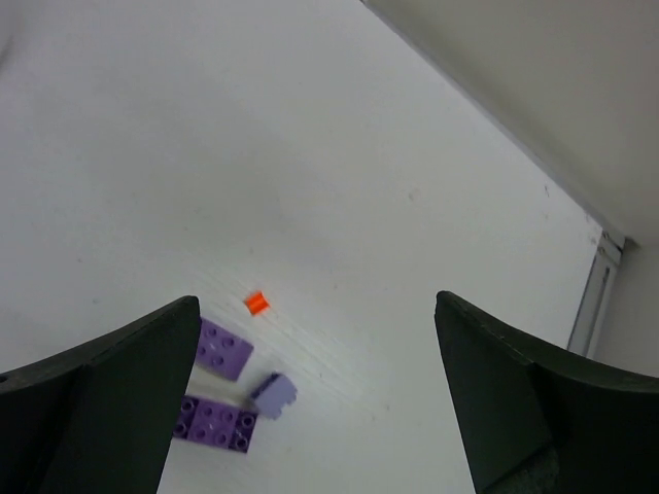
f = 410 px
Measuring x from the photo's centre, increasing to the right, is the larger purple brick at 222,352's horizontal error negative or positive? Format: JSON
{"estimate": "negative"}
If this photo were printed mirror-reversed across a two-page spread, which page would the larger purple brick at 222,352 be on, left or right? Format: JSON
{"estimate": "right"}
